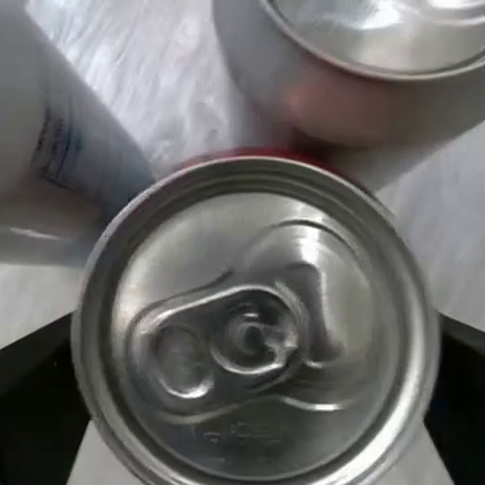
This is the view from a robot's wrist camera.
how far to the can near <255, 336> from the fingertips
3.9 centimetres
